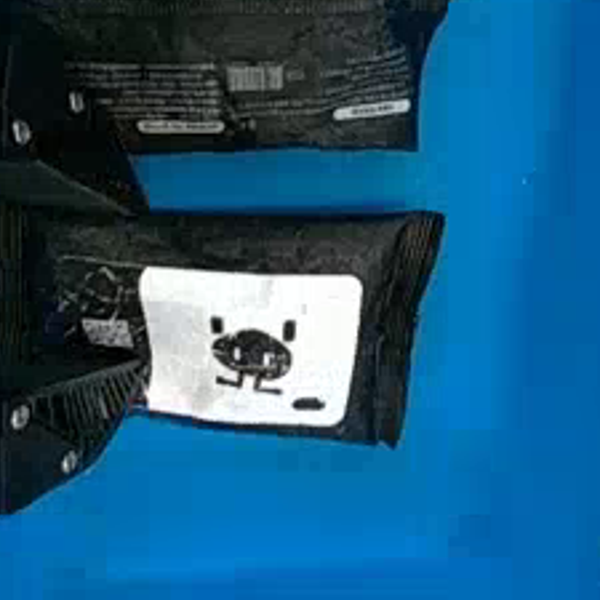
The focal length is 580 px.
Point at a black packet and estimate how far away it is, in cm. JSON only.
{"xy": [254, 54], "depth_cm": 16.0}
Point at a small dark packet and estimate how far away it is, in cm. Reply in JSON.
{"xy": [262, 305], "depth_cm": 18.0}
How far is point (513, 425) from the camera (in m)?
0.232
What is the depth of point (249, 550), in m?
0.243
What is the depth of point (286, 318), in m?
0.182
